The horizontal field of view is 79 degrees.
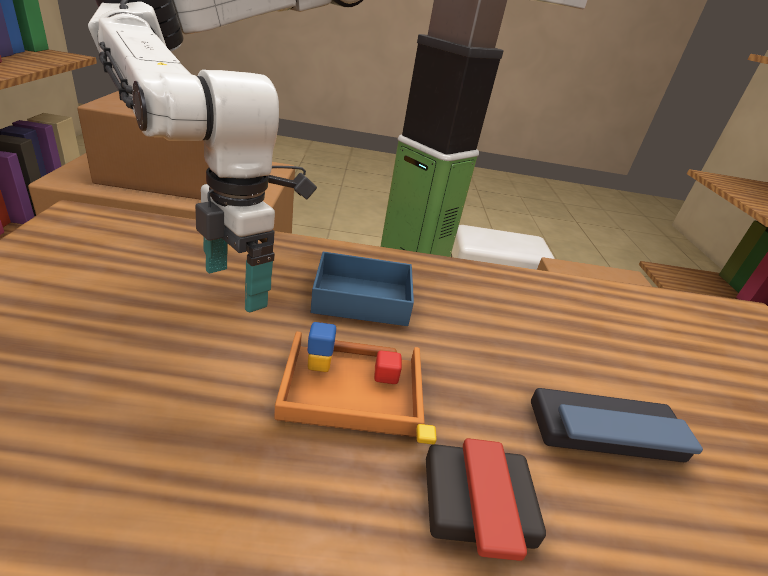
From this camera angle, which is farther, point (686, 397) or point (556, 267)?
point (556, 267)

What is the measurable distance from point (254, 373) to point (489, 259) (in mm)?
2006

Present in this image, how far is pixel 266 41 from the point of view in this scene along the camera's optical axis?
4253 mm

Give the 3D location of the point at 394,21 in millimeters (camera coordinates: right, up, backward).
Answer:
(94, 2377, -4143)

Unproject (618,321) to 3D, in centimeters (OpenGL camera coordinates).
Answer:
(49.3, -7.0, -97.6)

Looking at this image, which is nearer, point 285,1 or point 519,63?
point 285,1

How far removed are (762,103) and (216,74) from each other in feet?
12.71

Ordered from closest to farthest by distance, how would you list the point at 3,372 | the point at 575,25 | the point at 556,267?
1. the point at 3,372
2. the point at 556,267
3. the point at 575,25

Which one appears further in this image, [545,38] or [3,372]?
[545,38]

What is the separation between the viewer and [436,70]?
117.3cm

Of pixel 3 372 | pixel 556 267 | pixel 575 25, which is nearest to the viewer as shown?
pixel 3 372

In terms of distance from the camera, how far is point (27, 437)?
55.5cm

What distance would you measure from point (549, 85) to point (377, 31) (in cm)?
168.9

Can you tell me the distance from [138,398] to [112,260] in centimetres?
37.0

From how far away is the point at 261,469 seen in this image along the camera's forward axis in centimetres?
56.8

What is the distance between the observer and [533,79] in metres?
4.38

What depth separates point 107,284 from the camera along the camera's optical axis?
817 millimetres

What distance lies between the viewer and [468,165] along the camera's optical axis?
1.30m

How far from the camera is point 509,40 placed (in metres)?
4.21

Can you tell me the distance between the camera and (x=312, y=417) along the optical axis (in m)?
0.62

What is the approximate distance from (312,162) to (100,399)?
3.33m

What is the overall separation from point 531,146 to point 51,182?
13.779 ft

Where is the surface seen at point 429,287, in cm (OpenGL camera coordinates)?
(9.5, 0.1, -97.2)
